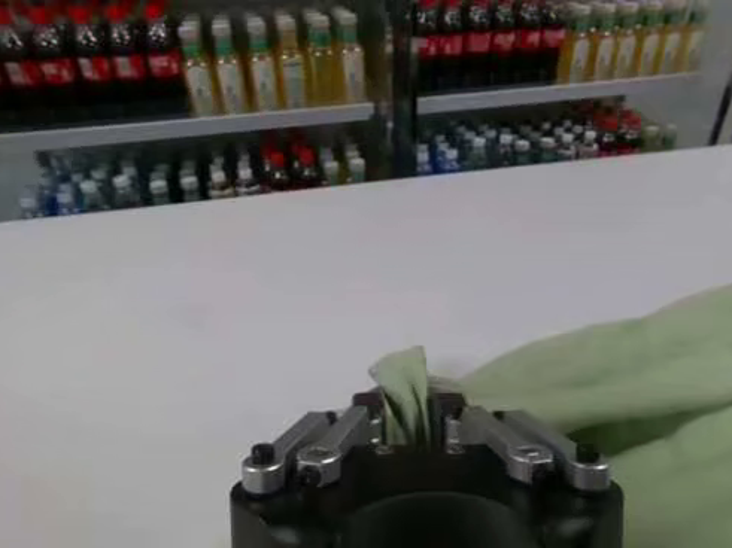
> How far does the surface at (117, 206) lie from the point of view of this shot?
~123 cm
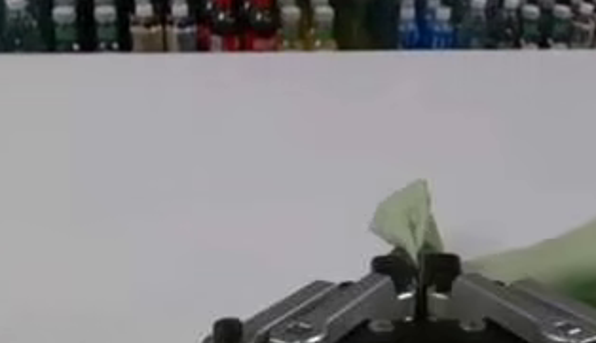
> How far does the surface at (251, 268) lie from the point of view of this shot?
~35 cm
